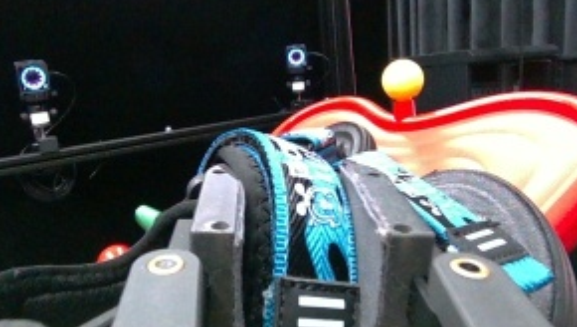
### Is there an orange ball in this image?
yes

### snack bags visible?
no

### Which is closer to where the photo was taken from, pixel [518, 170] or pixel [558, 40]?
Pixel [518, 170] is closer to the camera.

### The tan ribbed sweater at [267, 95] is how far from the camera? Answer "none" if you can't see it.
none

